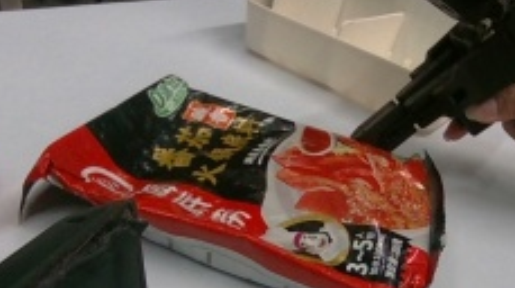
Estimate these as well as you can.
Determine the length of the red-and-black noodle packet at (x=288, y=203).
0.199 m
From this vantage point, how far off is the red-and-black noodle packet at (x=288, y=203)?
0.252 m
